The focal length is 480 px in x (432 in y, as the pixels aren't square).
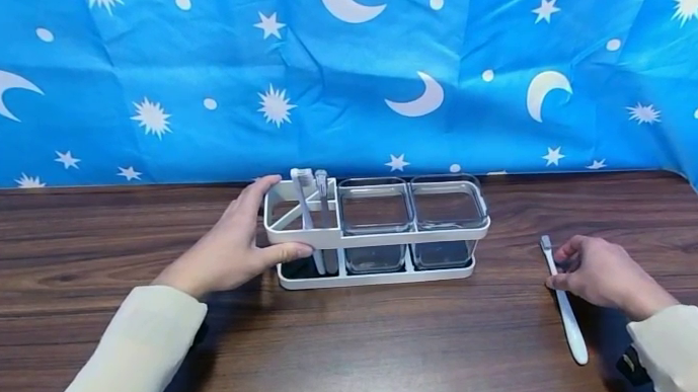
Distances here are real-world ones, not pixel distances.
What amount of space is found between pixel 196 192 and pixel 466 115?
1.235 feet

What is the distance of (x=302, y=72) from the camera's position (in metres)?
0.58

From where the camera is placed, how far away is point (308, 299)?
52.9 centimetres

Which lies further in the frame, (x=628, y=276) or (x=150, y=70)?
(x=150, y=70)

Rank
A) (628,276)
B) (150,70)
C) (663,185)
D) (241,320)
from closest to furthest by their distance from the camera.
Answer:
(628,276)
(241,320)
(150,70)
(663,185)

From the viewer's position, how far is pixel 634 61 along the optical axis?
56.7 cm

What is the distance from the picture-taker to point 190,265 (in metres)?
0.43

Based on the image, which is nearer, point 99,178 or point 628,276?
point 628,276

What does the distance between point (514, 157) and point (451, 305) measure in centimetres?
25.2

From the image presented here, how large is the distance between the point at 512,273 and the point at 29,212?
0.62m

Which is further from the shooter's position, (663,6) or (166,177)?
(166,177)

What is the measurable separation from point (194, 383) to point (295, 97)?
1.216 ft

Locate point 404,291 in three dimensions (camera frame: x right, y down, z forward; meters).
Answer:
(0.063, 0.120, 0.529)

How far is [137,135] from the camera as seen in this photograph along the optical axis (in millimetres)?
624

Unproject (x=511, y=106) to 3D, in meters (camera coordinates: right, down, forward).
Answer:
(0.200, -0.121, 0.598)

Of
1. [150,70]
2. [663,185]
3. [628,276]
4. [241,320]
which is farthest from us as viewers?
[663,185]

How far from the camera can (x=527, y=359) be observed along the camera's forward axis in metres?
0.46

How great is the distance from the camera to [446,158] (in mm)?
633

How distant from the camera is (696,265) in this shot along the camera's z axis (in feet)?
1.80

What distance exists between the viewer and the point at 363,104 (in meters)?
0.60

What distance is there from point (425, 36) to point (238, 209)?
0.28m

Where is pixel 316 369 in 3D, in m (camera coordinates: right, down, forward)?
(-0.033, 0.194, 0.465)

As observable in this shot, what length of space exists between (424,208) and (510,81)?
0.655ft
